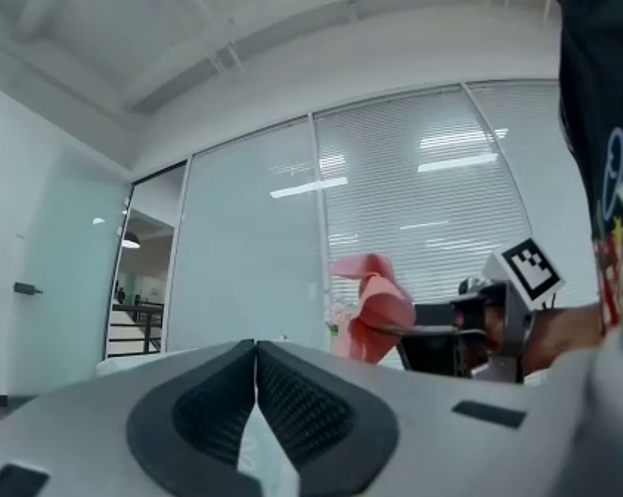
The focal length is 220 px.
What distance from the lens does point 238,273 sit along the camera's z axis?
51.39 inches

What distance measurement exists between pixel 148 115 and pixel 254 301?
2808 millimetres

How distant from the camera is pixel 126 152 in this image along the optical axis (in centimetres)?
179.4

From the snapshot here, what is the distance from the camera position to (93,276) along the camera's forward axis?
4.699 ft

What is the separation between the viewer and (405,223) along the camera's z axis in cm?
113.7

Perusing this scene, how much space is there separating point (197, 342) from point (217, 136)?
1646mm

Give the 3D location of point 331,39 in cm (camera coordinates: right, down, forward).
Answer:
(30.6, -193.2, 162.4)

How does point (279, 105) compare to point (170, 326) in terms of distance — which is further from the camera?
point (279, 105)

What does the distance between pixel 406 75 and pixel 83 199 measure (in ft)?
9.47

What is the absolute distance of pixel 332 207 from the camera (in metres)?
1.25

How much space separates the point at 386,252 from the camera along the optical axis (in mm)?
1129

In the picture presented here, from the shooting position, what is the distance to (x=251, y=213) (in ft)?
4.54

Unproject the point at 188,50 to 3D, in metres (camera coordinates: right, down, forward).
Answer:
(-1.061, -1.910, 1.427)

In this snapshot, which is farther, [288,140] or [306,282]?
[288,140]

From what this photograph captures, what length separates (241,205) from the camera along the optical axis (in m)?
1.42

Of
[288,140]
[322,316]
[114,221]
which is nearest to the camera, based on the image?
[322,316]

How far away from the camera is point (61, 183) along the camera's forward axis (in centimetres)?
108.3

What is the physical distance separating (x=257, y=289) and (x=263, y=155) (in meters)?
0.93

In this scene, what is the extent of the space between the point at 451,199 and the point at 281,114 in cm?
128.7

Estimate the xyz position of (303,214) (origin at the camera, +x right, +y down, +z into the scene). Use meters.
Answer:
(-0.044, -0.197, 1.290)

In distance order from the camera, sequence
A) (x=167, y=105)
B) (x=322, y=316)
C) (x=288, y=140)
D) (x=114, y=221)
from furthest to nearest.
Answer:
(x=167, y=105) > (x=114, y=221) > (x=288, y=140) > (x=322, y=316)

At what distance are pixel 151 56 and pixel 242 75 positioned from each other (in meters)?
1.03

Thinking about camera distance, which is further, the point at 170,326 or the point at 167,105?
the point at 167,105
